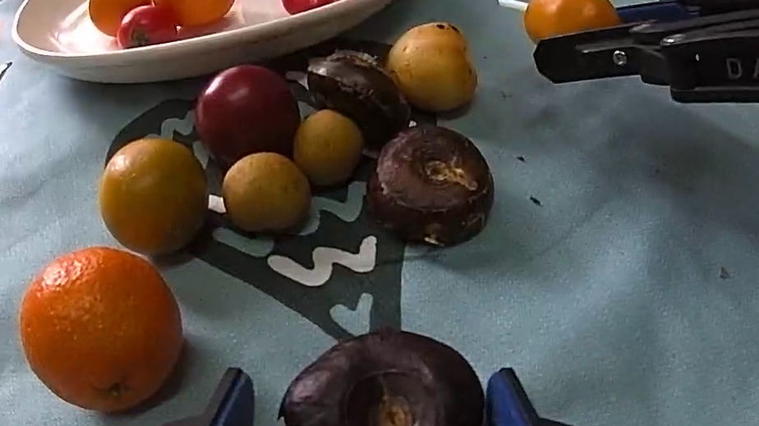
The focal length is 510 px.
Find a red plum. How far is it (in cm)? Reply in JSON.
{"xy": [245, 112], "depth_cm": 16.8}
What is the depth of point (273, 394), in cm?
13.5
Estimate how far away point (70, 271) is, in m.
0.109
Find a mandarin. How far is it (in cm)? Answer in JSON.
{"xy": [101, 326], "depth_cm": 10.7}
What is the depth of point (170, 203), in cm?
14.7
